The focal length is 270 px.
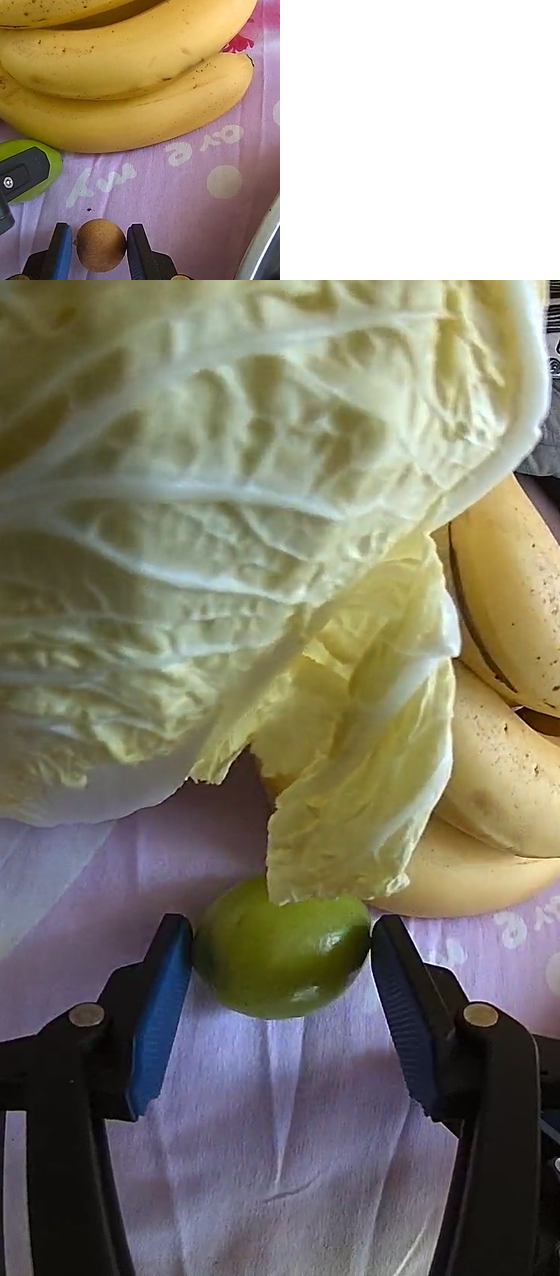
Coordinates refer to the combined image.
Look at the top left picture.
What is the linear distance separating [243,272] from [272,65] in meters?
0.13

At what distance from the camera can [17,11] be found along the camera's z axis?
0.10 meters

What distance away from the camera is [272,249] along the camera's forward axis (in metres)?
0.10

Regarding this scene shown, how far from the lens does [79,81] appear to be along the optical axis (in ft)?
0.40

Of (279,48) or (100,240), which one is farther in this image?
(279,48)

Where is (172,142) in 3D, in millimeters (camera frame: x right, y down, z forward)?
(19, 2, 159)

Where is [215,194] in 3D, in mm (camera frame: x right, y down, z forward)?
(40, 28, 136)

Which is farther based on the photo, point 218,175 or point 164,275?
point 218,175

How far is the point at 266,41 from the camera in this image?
6.81 inches

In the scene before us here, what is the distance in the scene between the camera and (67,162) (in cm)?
16.5

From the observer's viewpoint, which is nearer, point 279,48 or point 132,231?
point 132,231

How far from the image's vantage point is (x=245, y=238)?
0.12m

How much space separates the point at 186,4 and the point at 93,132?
0.08 m

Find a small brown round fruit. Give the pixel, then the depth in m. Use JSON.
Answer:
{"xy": [100, 251], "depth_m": 0.113}

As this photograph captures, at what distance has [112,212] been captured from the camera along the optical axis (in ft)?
0.47

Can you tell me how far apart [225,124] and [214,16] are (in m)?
0.06

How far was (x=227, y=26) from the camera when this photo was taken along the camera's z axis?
11.9 centimetres

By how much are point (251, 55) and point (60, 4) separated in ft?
0.42
